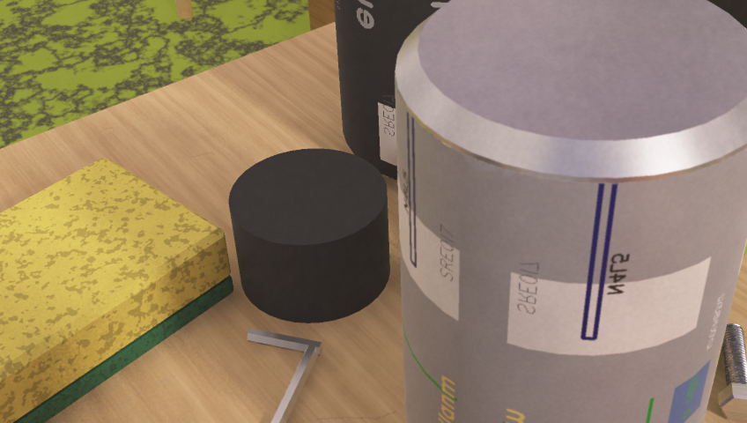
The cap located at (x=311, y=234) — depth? 29 centimetres
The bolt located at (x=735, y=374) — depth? 27 centimetres
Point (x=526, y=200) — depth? 16 centimetres
